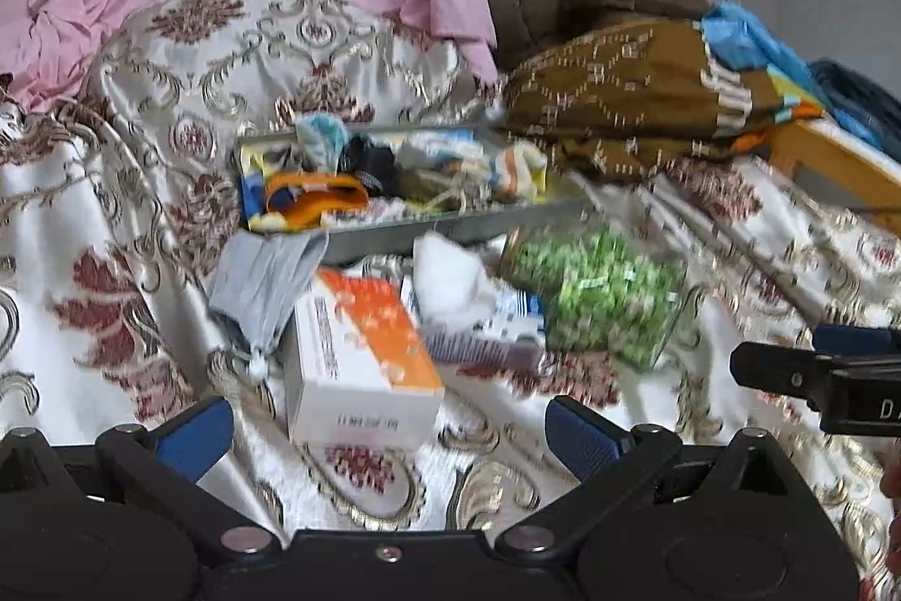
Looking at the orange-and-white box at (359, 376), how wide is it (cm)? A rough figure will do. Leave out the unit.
8
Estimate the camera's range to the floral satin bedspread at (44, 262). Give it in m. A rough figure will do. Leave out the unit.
0.25
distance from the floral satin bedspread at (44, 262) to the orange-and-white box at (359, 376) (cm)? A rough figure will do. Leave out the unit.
22
